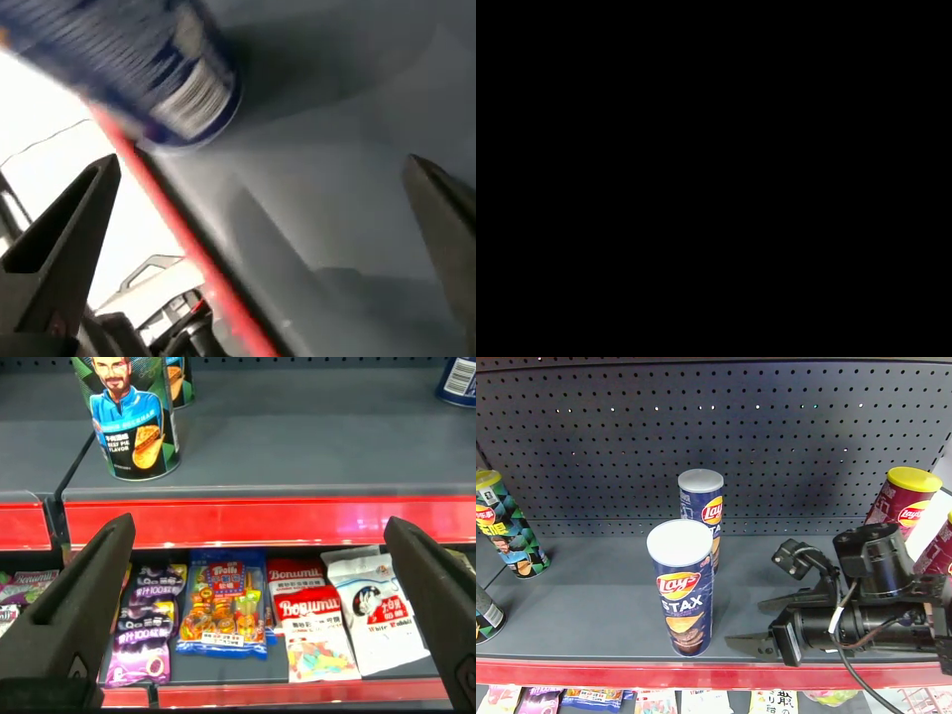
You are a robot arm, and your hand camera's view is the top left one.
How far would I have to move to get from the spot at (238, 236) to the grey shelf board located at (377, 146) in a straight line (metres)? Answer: 0.069 metres
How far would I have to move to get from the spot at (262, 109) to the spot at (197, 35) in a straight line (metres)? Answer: 0.053 metres
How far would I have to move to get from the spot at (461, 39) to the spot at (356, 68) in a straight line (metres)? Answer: 0.042 metres
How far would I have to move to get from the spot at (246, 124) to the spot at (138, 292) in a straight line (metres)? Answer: 0.942 metres
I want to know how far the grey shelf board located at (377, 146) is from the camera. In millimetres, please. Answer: 151 millimetres
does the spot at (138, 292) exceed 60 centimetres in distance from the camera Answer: yes
